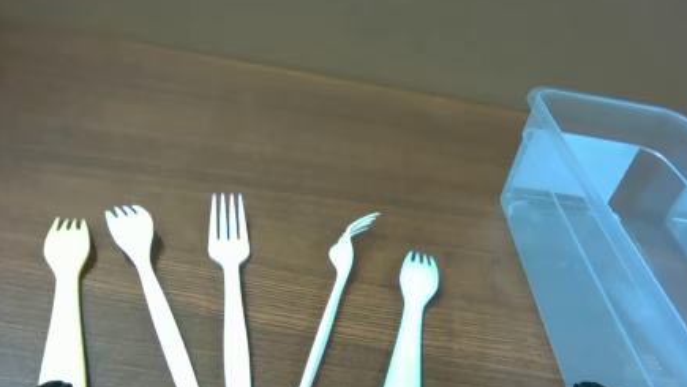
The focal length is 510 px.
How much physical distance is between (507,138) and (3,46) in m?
0.54

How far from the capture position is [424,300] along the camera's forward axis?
12.98 inches

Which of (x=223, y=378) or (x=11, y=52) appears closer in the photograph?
(x=223, y=378)

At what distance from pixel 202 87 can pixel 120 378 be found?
349mm

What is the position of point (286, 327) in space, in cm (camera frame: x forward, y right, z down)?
(30.0, -3.4, 8.0)

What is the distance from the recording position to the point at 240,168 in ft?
1.40

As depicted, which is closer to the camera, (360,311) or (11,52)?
(360,311)

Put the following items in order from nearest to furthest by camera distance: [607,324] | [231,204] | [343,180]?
[607,324], [231,204], [343,180]

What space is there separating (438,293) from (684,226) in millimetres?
246

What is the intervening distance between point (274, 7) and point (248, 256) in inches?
13.47

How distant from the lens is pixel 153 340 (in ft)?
0.90

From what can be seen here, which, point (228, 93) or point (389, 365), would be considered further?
point (228, 93)

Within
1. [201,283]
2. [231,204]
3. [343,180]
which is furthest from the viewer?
[343,180]

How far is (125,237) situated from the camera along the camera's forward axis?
323 millimetres

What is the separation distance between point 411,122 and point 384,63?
0.10 metres

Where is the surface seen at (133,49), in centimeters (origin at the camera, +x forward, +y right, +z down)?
(58.2, -23.8, -16.2)

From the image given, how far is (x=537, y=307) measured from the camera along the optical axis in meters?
0.35

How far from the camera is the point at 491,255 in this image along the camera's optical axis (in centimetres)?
39.0

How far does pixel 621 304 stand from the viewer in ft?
0.83

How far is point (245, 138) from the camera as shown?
1.532 ft

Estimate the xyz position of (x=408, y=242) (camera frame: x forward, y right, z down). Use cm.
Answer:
(38.5, 4.8, 3.7)

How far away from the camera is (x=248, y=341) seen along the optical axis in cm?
28.6
